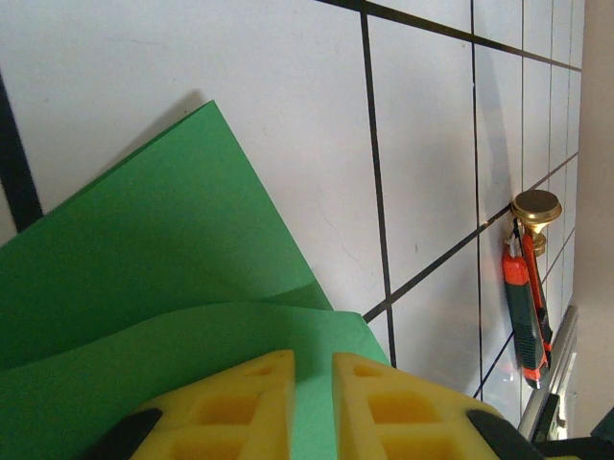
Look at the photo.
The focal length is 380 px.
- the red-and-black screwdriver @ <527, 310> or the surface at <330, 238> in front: The surface at <330, 238>
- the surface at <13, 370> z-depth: 5 centimeters
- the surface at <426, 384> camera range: 7 centimeters
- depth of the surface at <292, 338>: 10 centimeters
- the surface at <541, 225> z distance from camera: 25 centimeters
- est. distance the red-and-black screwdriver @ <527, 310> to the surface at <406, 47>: 21 centimeters
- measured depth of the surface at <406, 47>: 14 centimeters
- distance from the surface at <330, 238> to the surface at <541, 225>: 20 centimeters
